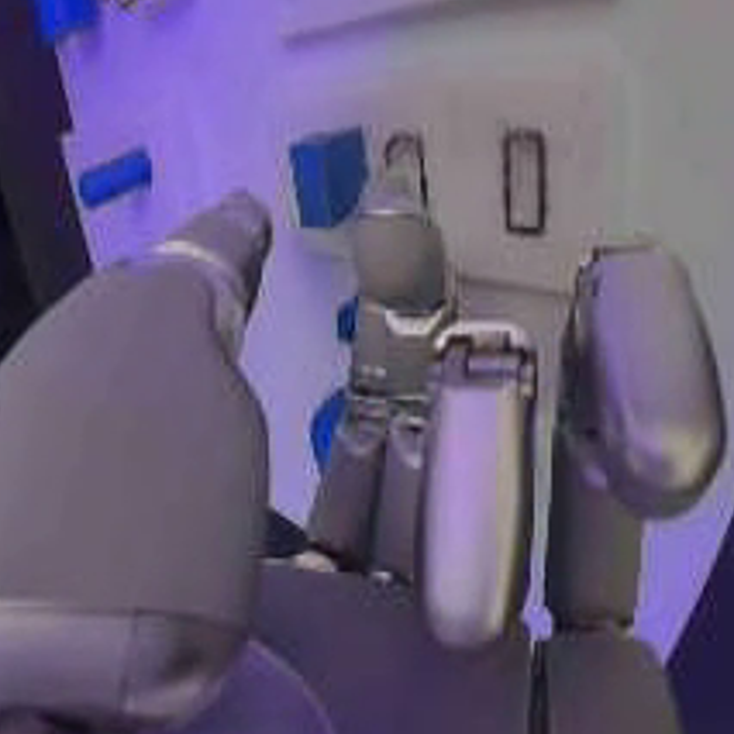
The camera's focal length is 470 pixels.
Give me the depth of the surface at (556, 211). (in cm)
The depth is 12.3 centimetres.

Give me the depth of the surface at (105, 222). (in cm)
The depth is 25.6 centimetres.

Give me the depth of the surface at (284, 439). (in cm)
The depth is 25.5 centimetres.

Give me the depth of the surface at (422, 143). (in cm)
The depth is 13.5 centimetres.

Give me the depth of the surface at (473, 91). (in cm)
The depth is 12.0 centimetres.

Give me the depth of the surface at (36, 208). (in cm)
The depth is 35.4 centimetres.

